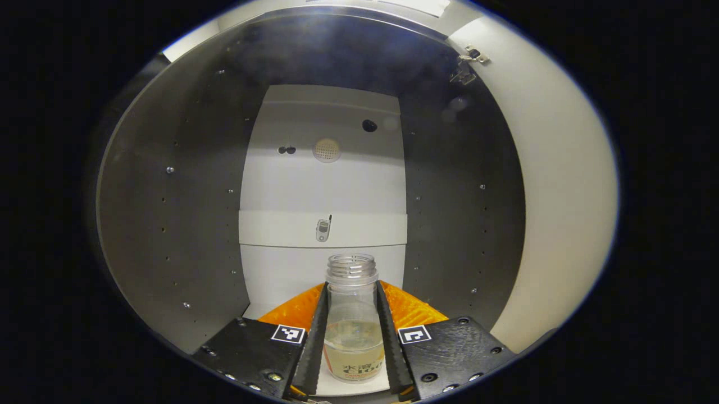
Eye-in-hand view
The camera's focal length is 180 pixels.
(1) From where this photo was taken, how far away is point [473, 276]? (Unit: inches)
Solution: 7.3 inches.
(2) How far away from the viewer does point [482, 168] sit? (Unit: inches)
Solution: 7.3 inches.
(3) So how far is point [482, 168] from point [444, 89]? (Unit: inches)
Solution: 7.4 inches.
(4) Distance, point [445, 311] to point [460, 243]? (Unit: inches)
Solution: 5.4 inches.
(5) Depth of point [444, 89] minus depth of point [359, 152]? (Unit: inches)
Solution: -6.1 inches.
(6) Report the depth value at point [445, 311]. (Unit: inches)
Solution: 8.6 inches.
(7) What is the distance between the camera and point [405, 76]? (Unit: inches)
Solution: 12.6 inches.
